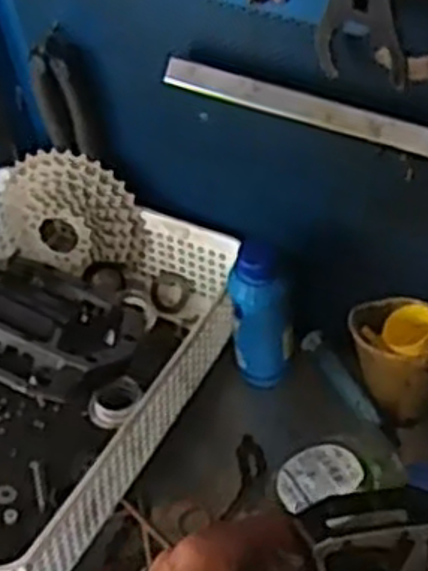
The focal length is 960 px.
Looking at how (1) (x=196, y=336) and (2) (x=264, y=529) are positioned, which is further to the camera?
(1) (x=196, y=336)

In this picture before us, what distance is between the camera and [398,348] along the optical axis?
0.698 meters

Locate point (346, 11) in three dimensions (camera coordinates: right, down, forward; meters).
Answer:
(0.079, -0.160, 0.569)

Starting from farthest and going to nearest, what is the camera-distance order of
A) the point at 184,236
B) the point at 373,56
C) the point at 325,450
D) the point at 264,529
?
the point at 184,236, the point at 325,450, the point at 373,56, the point at 264,529

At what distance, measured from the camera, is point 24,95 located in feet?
2.631

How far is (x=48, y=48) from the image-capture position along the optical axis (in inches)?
28.97

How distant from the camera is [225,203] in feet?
2.532

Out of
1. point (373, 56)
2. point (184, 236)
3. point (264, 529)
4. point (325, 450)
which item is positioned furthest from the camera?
point (184, 236)

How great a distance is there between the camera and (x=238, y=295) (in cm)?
72.1

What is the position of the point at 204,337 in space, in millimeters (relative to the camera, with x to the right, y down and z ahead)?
(-7, 41, 738)

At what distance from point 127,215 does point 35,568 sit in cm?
31.3

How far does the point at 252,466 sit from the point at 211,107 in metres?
0.279

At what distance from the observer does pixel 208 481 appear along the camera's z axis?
2.432 ft

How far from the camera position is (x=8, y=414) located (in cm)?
74.7

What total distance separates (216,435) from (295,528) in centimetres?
31.7

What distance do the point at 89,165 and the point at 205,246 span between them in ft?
0.368

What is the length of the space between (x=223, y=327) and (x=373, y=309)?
0.419 ft

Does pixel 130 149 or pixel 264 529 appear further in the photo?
pixel 130 149

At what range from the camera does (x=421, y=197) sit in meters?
0.682

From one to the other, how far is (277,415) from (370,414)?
80mm

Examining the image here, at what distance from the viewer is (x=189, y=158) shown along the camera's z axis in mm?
760

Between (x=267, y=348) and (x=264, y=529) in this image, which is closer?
(x=264, y=529)

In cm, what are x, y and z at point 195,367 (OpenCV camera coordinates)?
(-1.4, 6.4, 74.5)
